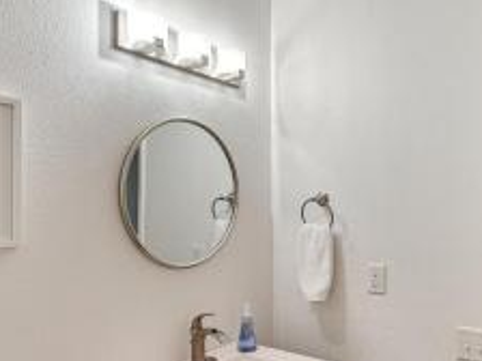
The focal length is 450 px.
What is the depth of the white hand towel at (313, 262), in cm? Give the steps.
Edges: (315, 222), (315, 302)
Real size ≈ 33.2 cm
Apparent size = 302 - 222 = 80 px
Depth = focal length × real size / apparent size = 450 × 33.2 / 80 = 186.8 cm
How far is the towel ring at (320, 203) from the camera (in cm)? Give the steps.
Edges: (299, 214), (334, 214)
Real size ≈ 14.9 cm
Apparent size = 334 - 299 = 35 px
Depth = focal length × real size / apparent size = 450 × 14.9 / 35 = 191.6 cm
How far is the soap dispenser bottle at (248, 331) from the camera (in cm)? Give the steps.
Edges: (247, 304), (247, 353)
Real size ≈ 19.7 cm
Apparent size = 353 - 304 = 49 px
Depth = focal length × real size / apparent size = 450 × 19.7 / 49 = 180.9 cm
